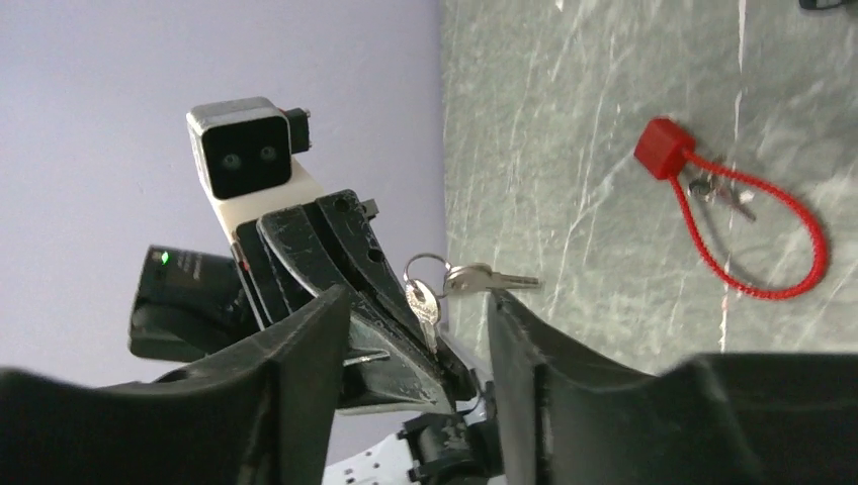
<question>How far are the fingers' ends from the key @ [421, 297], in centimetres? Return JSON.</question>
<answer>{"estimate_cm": 1.2}</answer>
